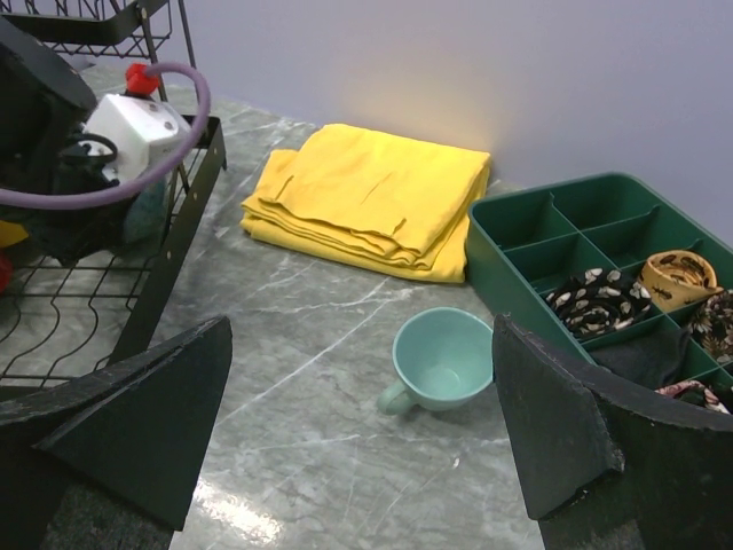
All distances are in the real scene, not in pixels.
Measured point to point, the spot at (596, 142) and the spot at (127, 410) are 62.0 cm apart.
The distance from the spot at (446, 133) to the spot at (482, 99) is 7.3 cm.
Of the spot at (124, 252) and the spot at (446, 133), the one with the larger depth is the spot at (446, 133).
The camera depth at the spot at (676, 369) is 37.5 cm.
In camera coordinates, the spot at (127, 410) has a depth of 8.9 cm.
